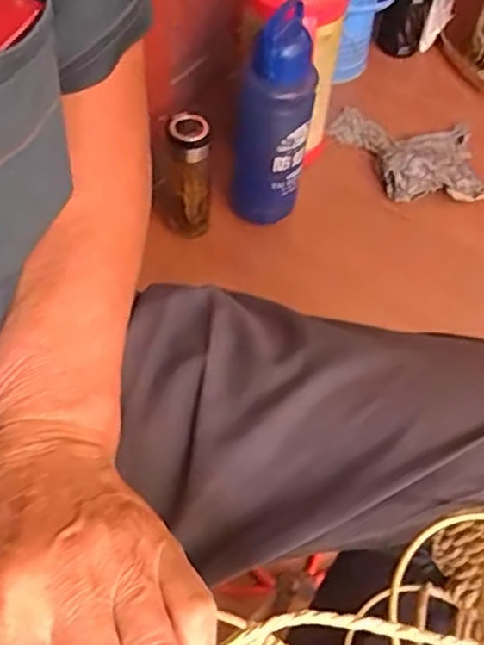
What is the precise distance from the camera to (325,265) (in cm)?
109.6

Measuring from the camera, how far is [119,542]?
24.9cm

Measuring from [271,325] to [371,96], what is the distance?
3.737ft

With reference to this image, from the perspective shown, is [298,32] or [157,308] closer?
[157,308]

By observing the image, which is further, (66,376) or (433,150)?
(433,150)

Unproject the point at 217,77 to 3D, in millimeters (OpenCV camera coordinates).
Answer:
(-42, -414, 1113)

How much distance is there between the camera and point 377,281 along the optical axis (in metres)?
1.057

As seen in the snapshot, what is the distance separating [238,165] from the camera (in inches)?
38.57

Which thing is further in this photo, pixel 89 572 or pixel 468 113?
pixel 468 113

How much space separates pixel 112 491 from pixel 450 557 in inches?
9.33

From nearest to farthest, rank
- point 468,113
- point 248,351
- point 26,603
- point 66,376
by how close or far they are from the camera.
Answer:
point 26,603 → point 66,376 → point 248,351 → point 468,113

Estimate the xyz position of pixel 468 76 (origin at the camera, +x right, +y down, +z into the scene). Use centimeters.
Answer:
(41.9, -45.4, 121.5)

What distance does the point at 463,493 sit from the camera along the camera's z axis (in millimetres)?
335

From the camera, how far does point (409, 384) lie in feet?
1.168

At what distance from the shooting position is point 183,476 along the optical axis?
1.198 ft

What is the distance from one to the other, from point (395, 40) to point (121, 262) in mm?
1052

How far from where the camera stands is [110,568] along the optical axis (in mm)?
239

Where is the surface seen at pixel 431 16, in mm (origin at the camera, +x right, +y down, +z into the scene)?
(338, -544, 1173)

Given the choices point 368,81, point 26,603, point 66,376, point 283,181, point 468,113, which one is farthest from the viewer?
point 368,81

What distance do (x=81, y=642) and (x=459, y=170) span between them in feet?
3.289

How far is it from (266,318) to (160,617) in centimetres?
20.4

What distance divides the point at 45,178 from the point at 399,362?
0.209m

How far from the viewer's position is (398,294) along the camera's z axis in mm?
1041
